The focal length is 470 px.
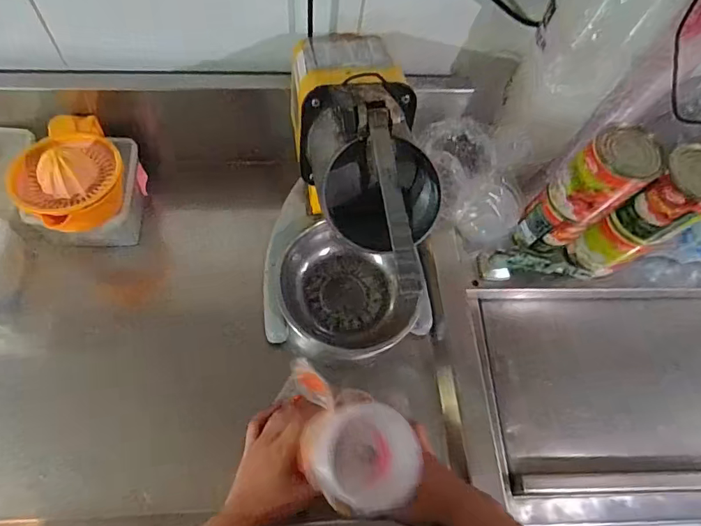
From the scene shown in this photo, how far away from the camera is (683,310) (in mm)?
847

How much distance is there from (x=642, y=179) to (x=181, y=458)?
0.734m

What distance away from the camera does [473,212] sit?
696mm

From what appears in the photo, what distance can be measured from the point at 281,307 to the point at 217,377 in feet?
0.701

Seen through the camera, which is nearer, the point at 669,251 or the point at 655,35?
the point at 655,35

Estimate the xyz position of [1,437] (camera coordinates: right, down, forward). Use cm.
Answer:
(-47.7, 23.9, 59.8)

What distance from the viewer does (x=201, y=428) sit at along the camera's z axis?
28.30 inches

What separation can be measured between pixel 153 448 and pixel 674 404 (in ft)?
2.769

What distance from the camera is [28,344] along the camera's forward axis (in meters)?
0.633

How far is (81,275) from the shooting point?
68.1cm

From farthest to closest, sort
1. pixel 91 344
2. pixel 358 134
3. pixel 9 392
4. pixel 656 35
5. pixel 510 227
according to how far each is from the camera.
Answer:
pixel 510 227, pixel 91 344, pixel 9 392, pixel 656 35, pixel 358 134

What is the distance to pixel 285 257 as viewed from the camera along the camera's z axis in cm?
65.9

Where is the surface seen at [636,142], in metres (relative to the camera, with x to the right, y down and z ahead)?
(0.341, -0.145, 0.601)

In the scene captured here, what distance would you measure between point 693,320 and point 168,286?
2.882 ft

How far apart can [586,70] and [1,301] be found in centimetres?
81.3

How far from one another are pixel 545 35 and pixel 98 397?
30.52 inches

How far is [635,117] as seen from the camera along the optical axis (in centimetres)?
70.4

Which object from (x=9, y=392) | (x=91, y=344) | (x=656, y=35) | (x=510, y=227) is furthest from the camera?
(x=510, y=227)

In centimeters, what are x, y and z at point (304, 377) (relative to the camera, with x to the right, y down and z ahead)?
(-4.8, 11.7, 47.8)

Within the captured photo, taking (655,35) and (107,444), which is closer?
(655,35)

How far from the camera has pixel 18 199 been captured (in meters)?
0.554

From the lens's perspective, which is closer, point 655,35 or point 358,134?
point 358,134

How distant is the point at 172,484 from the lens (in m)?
0.677
